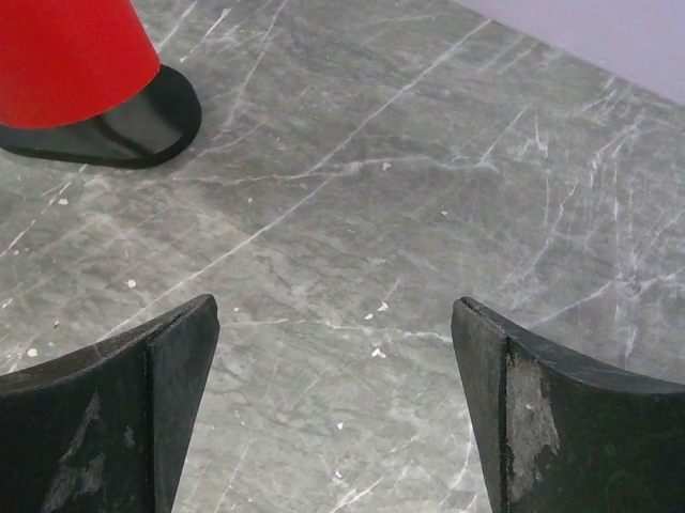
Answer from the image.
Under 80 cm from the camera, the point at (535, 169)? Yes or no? Yes.
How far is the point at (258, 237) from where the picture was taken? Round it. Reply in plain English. I'd say 40 cm.
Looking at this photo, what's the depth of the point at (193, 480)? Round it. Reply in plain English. The depth is 33 cm.
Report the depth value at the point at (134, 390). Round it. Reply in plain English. Depth: 9 cm.
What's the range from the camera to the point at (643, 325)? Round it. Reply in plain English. The depth is 39 cm.
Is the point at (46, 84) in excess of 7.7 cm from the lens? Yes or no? Yes.
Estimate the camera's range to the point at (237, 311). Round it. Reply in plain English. 37 cm, roughly.
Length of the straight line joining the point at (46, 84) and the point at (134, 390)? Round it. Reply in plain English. ~16 cm
